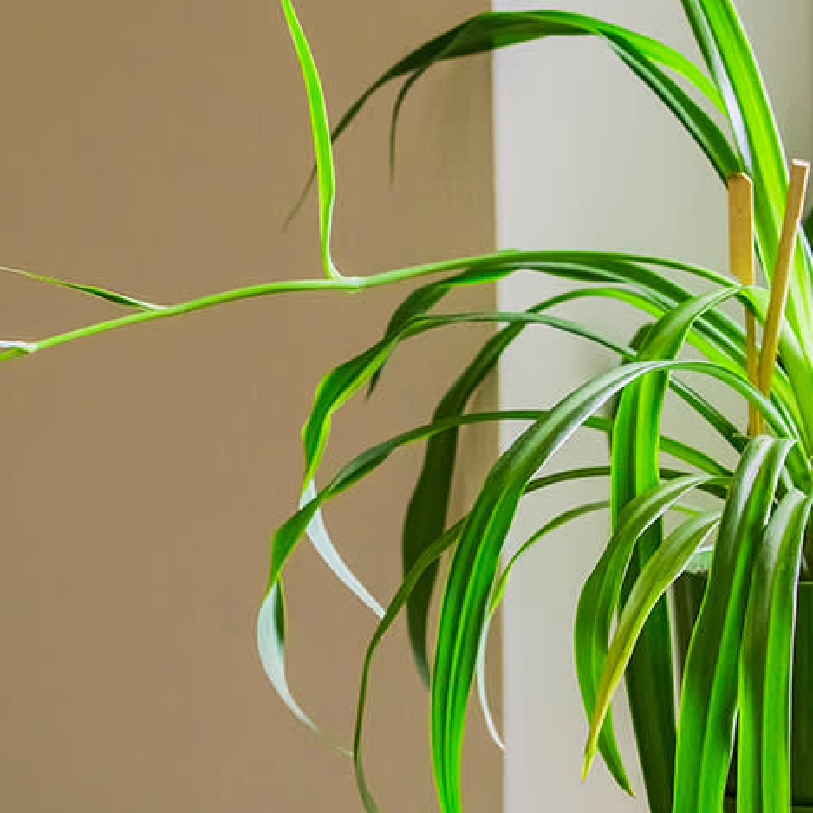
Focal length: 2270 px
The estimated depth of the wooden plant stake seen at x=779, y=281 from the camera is 1001 mm.
